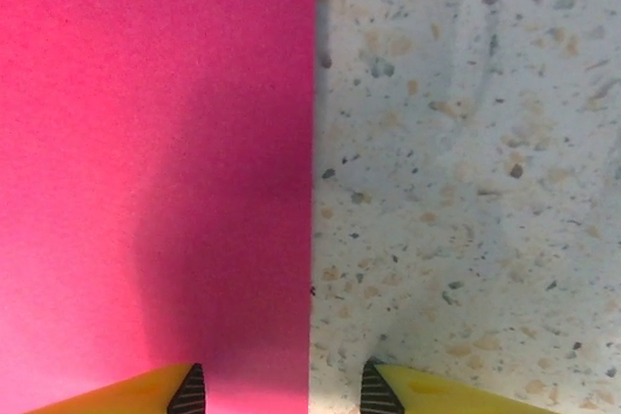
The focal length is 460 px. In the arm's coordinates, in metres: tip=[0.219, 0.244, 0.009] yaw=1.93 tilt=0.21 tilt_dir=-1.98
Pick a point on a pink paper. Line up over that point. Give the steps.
Pink paper: pixel (107, 82)
Going straight down, the gripper lands at: (285, 380)
Error right in the image ~ -0.030 m
Error up in the image ~ 0.059 m
Image right, in the arm's axes = (cos(yaw), sin(yaw)) = (cos(1.93), sin(1.93)) = (-0.352, 0.936)
Image up, in the arm's axes = (-sin(yaw), cos(yaw)) = (-0.936, -0.352)
Move = error right * image right + error up * image up = -0.030 * (-0.352, 0.936) + 0.059 * (-0.936, -0.352) = (-0.045, -0.049) m
Goal = tip + move = (0.219, 0.244) + (-0.045, -0.049) = (0.174, 0.195) m
Length of the move = sqrt((-0.045)**2 + (-0.049)**2) = 0.067 m
Lined up to begin with (within 0.02 m)? 0.067 >= 0.02, so no
